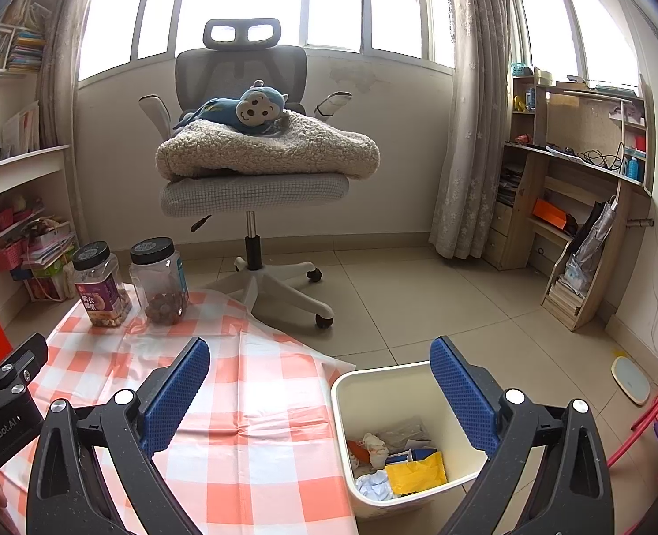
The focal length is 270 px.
I want to know how far the cream waste bin near (365, 418) is from the grey office chair near (255, 195).
A) 1406 mm
B) 501 mm
C) 707 mm
D) 997 mm

B)

What's the distance to the cream waste bin near (365, 418) from the camera position?
A) 448 mm
B) 169 mm
C) 275 mm
D) 104 mm

A)

Looking from the camera, how much further away is pixel (515, 253) than the grey office chair near (255, 195)?
A) 199 mm
B) 395 mm
C) 787 mm

C)

Tell me how much more distant pixel (532, 240) is than the yellow wrapper near (416, 473).
A) 1532 mm
B) 988 mm

B)

Who's closer to the camera, pixel (435, 433) or pixel (201, 241)?
A) pixel (435, 433)
B) pixel (201, 241)

A)

For this image, determine the depth of pixel (356, 439).
A) 751 mm
B) 472 mm
C) 297 mm

B)

Checking: how far is the yellow wrapper near (416, 473) from pixel (201, 241)?
A) 722 mm
B) 381 mm
C) 1369 mm

C)

Pixel (515, 253) and pixel (356, 439): distance?
A) 1430 mm
B) 562 mm
C) 896 mm

A)

